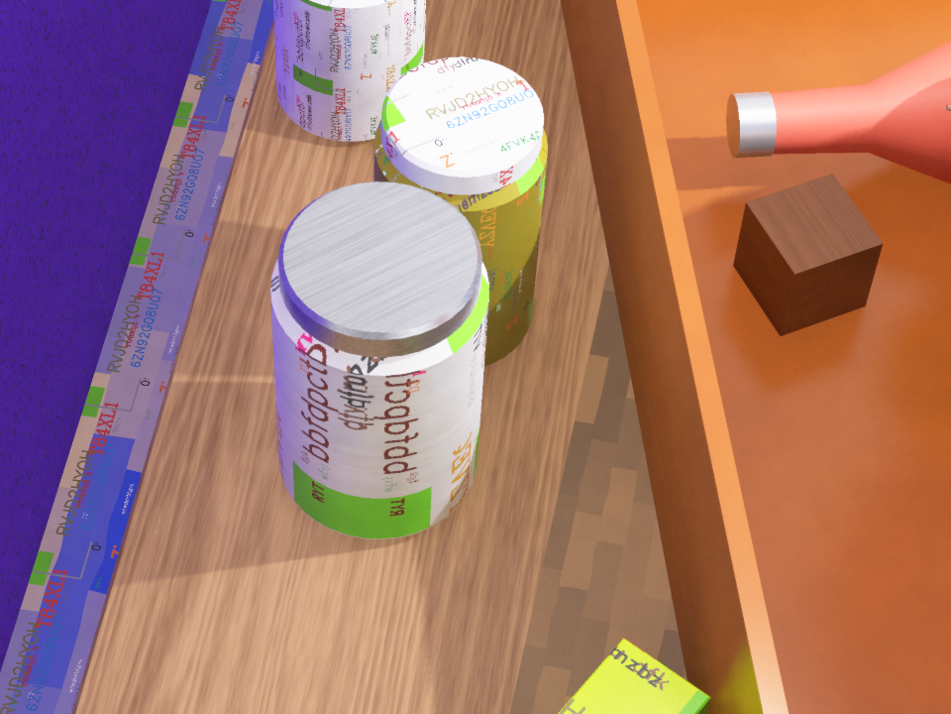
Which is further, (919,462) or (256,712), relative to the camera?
(919,462)

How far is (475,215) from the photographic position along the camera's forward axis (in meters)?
0.95

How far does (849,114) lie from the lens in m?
1.08

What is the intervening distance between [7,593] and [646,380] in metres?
0.79

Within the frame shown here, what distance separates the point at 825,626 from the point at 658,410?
11.4 centimetres

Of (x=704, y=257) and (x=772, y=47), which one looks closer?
(x=704, y=257)

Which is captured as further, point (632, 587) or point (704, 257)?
point (704, 257)

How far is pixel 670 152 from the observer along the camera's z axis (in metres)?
1.13

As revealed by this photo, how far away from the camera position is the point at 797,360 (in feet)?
3.46

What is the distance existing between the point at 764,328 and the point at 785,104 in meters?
0.10

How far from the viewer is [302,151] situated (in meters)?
1.12

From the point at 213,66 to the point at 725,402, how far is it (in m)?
1.10

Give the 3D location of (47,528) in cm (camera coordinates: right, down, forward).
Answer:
(-32.3, 12.9, 175.7)

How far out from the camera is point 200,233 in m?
1.94

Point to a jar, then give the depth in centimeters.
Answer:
(378, 358), 89.1 centimeters

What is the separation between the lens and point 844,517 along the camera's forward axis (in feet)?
3.30

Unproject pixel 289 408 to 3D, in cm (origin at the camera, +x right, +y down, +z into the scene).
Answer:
(-7.5, 2.1, 94.1)

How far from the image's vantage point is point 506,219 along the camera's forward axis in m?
0.96
